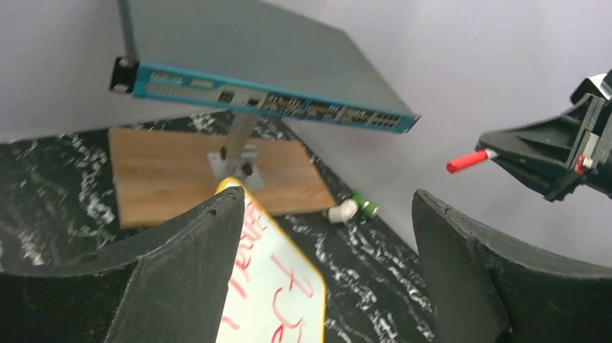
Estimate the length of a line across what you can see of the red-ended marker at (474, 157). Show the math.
Actual size ≈ 5.1 cm
Opposite edges: (446, 169), (493, 151)
Size in the image = sqrt((493 - 446)^2 + (169 - 151)^2) = 50 px
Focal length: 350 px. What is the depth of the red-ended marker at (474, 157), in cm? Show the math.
Depth = focal length * actual size / size in the image = 350 * 5.1 / 50 = 35.7 cm
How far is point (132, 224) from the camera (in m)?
0.534
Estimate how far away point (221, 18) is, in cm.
49.5
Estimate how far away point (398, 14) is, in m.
0.789
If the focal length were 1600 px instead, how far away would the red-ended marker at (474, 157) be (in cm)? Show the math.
Depth = focal length * actual size / size in the image = 1600 * 5.1 / 50 = 163.2 cm
